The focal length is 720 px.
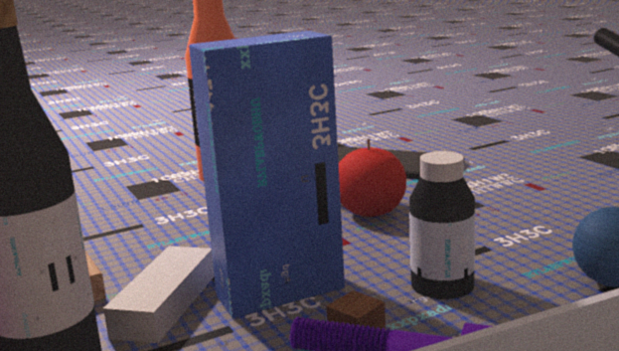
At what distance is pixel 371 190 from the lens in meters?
0.633

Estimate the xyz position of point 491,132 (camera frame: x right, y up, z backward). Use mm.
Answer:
(232, 55, -913)

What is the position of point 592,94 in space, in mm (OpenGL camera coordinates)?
(428, 122, -1076)

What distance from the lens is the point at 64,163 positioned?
1.350ft

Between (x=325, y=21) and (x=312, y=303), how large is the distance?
180.5 centimetres

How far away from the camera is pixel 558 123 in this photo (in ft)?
3.062

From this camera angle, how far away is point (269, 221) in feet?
1.623

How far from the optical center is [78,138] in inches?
39.88

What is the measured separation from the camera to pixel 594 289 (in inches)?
20.07

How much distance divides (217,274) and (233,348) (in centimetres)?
7.0

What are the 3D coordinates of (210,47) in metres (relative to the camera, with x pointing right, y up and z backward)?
(-0.063, 0.082, -0.457)

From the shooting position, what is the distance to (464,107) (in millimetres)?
1047

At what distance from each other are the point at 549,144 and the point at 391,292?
1.354 ft

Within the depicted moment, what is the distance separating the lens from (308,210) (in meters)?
0.505

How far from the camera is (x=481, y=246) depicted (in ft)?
1.940
